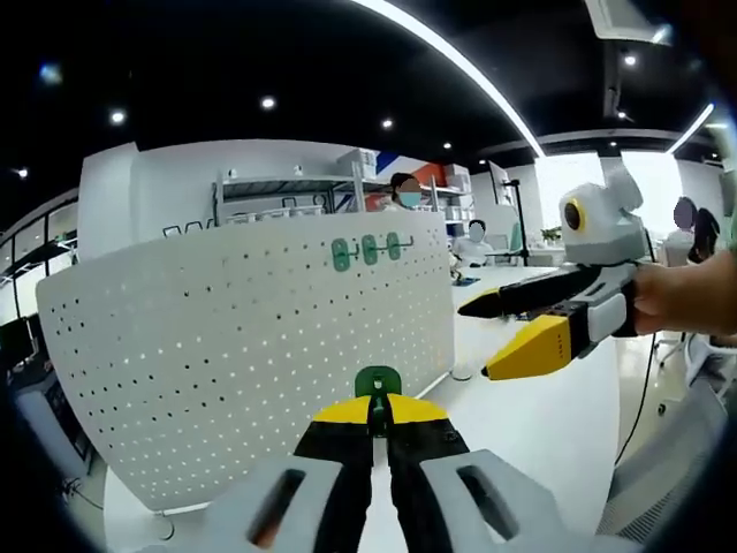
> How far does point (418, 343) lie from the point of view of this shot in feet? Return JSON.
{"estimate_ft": 1.5}
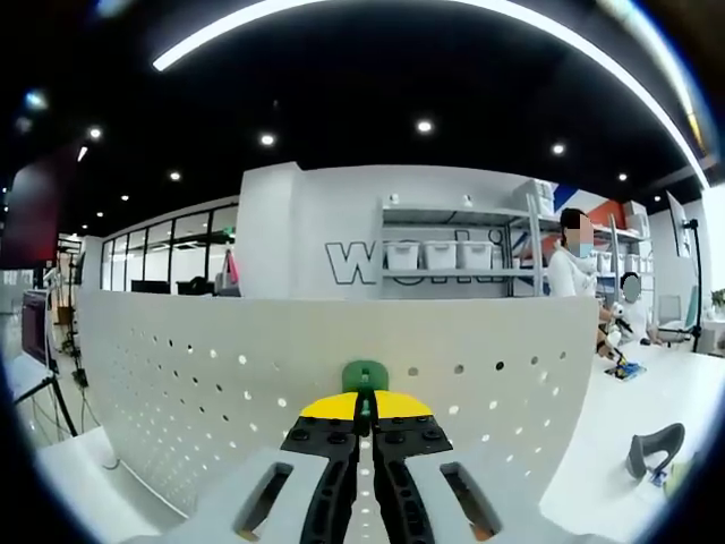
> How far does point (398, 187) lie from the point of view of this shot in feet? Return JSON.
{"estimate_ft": 8.5}
